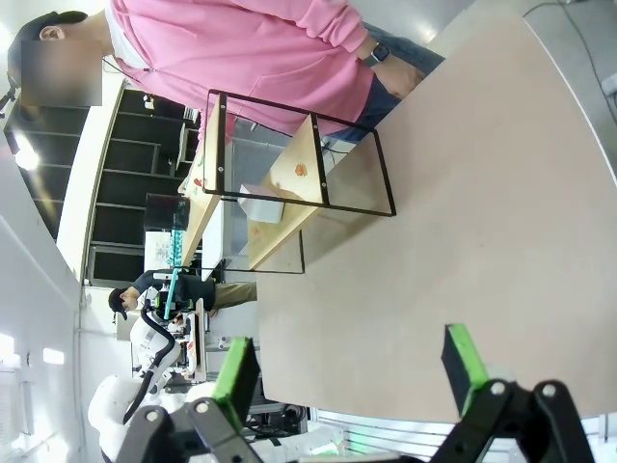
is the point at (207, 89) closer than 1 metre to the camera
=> yes
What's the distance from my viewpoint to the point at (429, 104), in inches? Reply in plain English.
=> The camera sees the point at (429, 104) at a depth of 22.7 inches.
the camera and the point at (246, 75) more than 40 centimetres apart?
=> yes
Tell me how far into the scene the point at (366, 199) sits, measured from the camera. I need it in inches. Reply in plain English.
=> The distance between the lens and the point at (366, 199) is 28.7 inches.
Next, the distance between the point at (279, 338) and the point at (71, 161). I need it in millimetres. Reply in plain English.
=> The straight-line distance between the point at (279, 338) and the point at (71, 161) is 4236 millimetres.
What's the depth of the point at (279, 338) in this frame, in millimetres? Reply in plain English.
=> The point at (279, 338) has a depth from the camera of 1119 millimetres.
